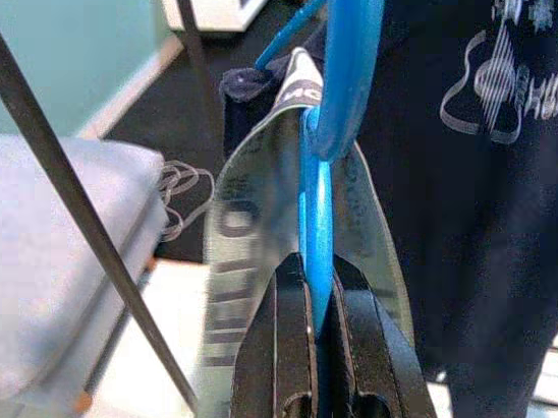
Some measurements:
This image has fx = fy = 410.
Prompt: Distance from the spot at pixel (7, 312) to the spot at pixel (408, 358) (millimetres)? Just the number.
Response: 685

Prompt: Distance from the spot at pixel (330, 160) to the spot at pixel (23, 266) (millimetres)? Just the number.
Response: 714

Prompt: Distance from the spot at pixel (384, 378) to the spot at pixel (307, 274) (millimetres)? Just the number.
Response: 26

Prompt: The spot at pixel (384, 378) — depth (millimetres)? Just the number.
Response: 67

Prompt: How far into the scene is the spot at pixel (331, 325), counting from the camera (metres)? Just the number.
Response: 0.079

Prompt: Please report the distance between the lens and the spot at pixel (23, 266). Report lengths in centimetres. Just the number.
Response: 65.2

